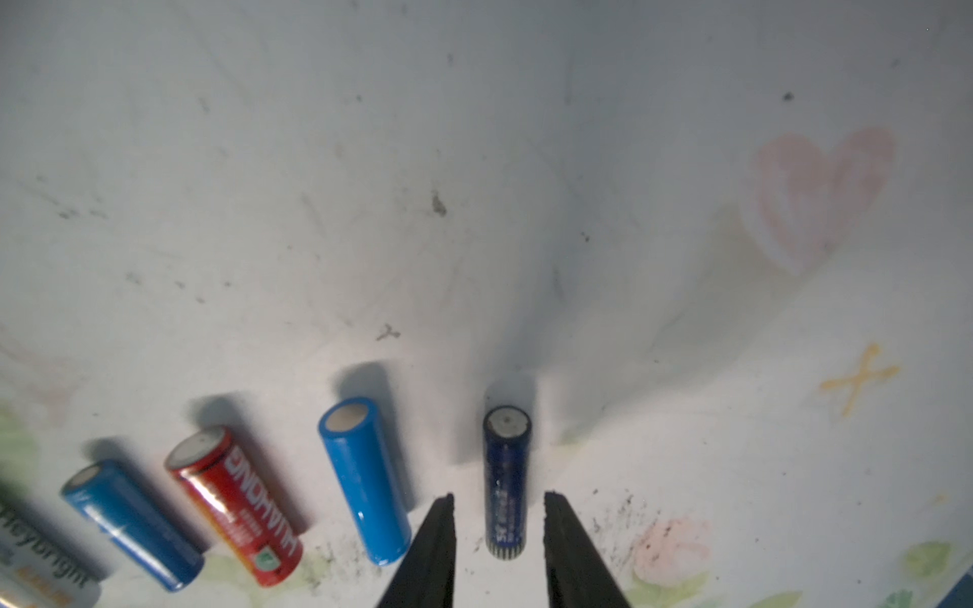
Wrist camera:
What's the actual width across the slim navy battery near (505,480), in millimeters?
12 mm
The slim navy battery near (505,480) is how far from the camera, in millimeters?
94 mm
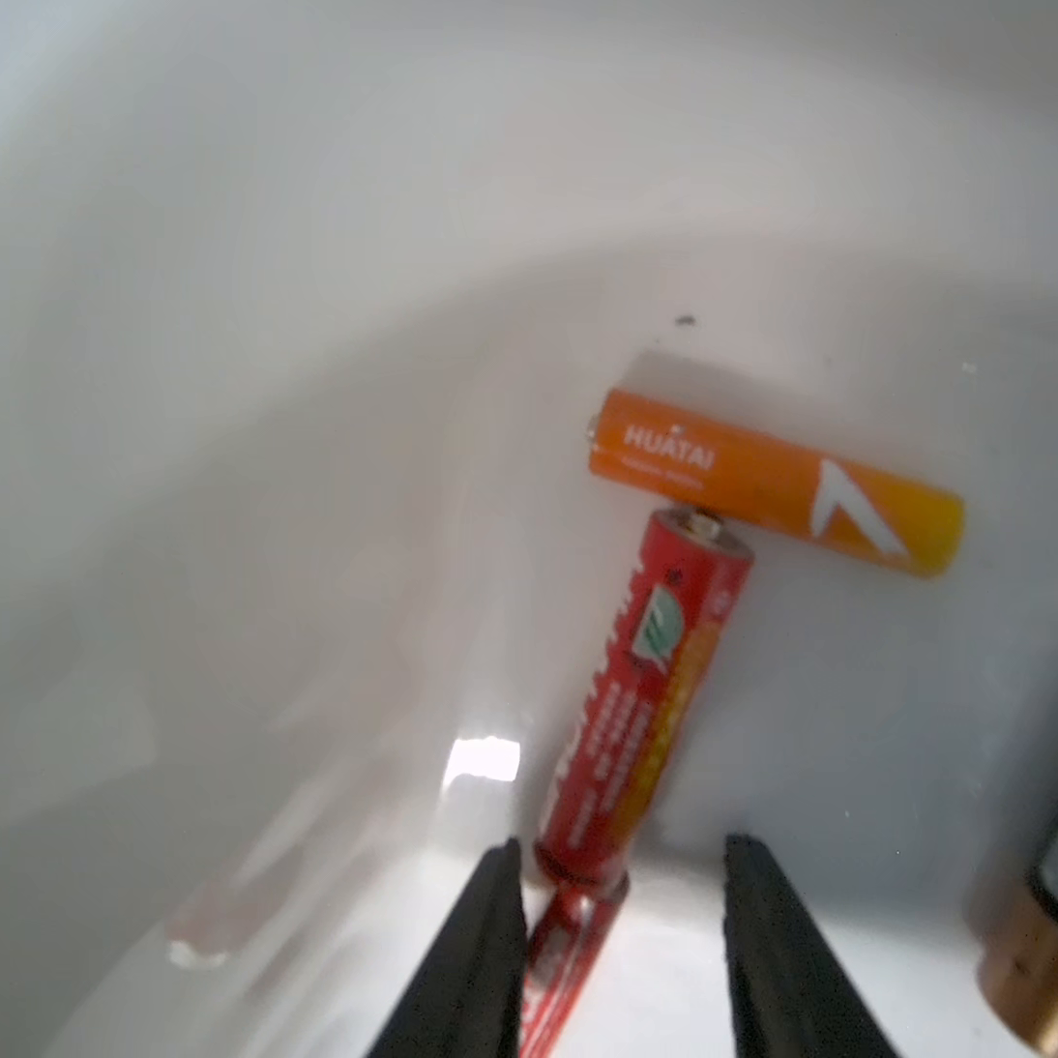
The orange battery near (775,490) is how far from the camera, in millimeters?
82 mm
